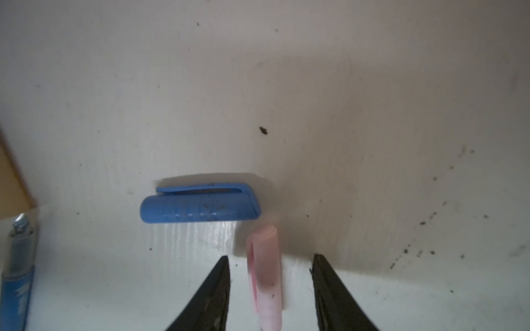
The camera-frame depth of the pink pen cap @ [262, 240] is 91 mm.
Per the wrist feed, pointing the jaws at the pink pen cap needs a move up.
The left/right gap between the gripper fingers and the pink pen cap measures 3 mm left.
